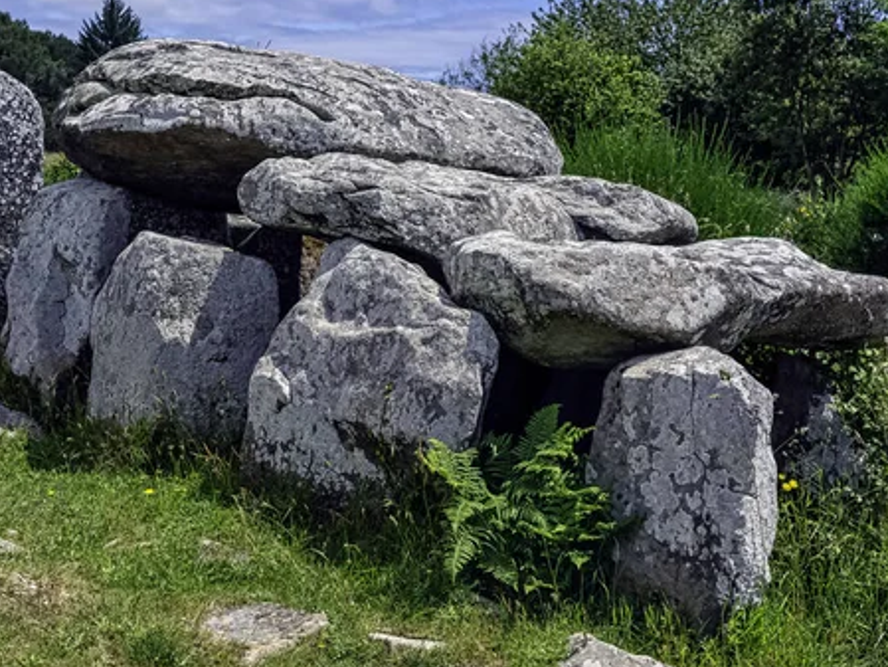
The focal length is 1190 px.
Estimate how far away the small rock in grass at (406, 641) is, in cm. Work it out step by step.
Opposite edges: (368, 637), (443, 647)
Physical span ≈ 38.8 cm
Span in the image = √((443 − 368)² + (647 − 637)²) = 76 px
Depth = focal length × physical span ÷ span in the image = 1190 × 38.8 ÷ 76 = 607.5 cm
